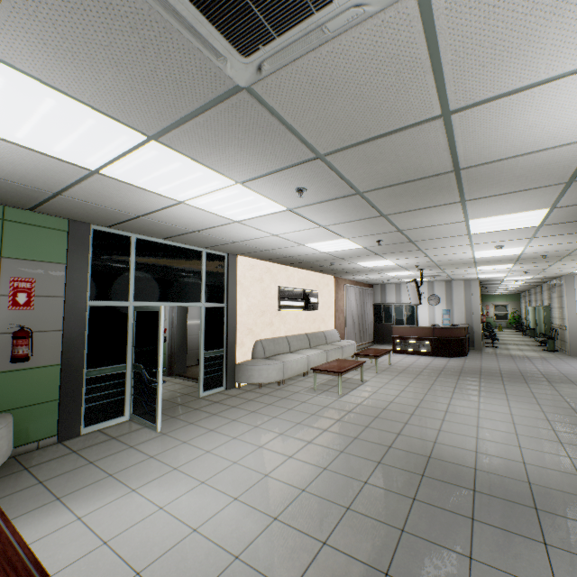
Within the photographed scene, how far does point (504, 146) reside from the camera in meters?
2.45

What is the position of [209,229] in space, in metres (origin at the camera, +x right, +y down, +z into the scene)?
(-1.36, -1.02, 4.97)

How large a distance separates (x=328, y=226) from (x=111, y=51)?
3667mm

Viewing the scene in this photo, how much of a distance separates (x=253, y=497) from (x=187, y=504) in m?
0.64

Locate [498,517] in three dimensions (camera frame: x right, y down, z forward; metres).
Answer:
(1.93, 2.11, 2.65)

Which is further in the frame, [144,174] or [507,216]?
[507,216]

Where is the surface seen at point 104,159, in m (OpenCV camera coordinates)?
(-1.69, -1.18, 2.64)

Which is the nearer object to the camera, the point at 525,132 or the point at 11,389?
the point at 525,132

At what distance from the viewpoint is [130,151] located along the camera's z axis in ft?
8.35

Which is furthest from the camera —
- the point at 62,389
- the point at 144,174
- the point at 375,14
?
the point at 62,389

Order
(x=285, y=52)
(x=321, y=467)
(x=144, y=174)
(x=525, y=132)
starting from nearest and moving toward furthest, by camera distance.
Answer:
(x=285, y=52), (x=525, y=132), (x=144, y=174), (x=321, y=467)

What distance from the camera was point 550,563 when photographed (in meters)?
2.17

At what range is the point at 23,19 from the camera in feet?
4.49

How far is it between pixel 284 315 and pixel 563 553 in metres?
7.23

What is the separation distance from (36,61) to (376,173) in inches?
104

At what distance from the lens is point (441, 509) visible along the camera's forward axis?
2.76 m

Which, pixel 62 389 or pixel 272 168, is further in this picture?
pixel 62 389

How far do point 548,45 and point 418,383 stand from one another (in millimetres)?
7262

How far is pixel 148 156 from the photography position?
2.60m

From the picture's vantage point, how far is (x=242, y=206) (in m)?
3.85

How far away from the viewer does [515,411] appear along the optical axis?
5.39 metres

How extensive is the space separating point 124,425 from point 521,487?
17.9 ft

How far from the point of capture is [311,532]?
97.8 inches
